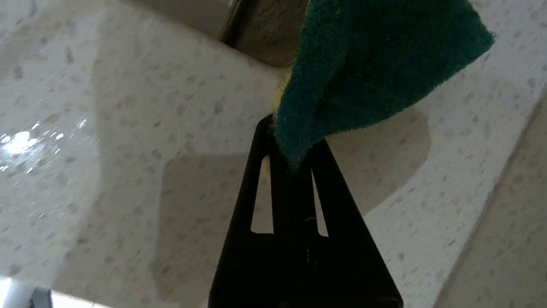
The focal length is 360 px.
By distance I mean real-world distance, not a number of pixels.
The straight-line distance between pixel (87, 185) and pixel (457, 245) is 144 millimeters.
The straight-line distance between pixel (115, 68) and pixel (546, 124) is 162 millimeters.
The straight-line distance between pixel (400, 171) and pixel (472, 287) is 57 millimeters.
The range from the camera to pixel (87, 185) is 111 millimeters.
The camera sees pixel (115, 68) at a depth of 106 millimeters.
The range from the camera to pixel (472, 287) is 149 millimeters.
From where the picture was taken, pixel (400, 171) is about 139 millimeters away.
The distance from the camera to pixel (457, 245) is 152 millimeters.
